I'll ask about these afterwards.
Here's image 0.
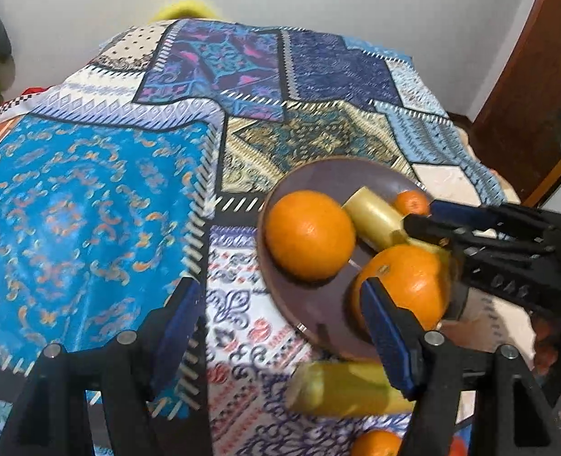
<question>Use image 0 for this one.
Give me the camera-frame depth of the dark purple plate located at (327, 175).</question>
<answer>around 10.1 in</answer>
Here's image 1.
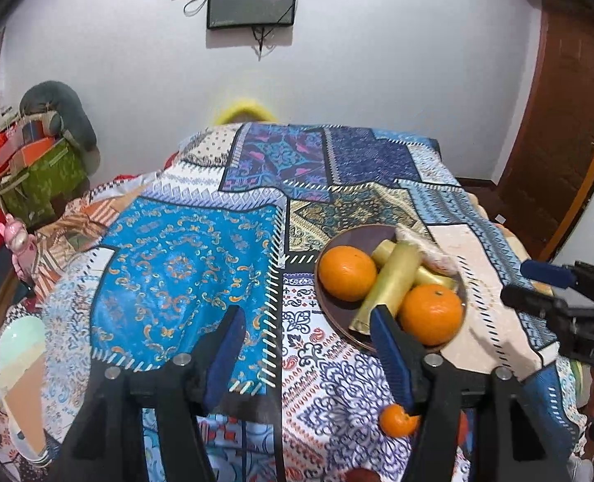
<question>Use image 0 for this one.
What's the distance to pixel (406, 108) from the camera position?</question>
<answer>around 16.2 in</answer>
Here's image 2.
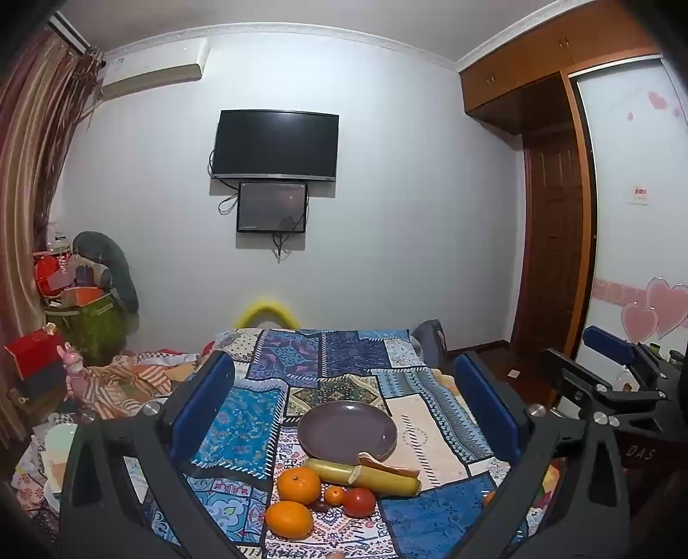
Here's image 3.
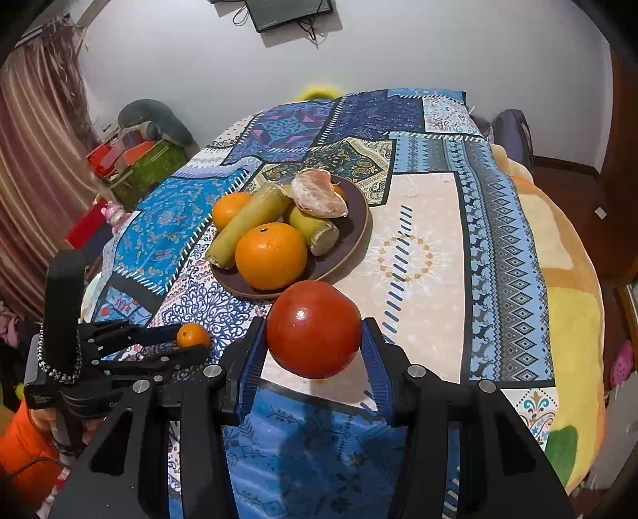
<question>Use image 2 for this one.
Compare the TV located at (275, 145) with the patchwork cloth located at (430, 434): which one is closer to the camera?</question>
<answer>the patchwork cloth</answer>
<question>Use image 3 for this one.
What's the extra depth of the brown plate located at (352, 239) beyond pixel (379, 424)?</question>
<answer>around 3.9 in</answer>
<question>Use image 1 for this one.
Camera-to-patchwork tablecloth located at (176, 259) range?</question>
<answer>around 10.8 in</answer>
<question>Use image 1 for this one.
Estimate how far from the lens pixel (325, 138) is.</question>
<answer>around 22.8 in</answer>
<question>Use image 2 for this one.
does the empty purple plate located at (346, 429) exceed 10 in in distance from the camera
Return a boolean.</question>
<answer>true</answer>
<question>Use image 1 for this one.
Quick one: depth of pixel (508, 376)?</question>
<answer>around 2.1 in</answer>
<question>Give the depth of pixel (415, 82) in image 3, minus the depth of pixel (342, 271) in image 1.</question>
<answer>26.9 in</answer>
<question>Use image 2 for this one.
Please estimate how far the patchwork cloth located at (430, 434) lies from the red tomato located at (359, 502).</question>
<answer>around 9.9 in</answer>
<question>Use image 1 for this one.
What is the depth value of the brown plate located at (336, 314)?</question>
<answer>around 10.0 in</answer>
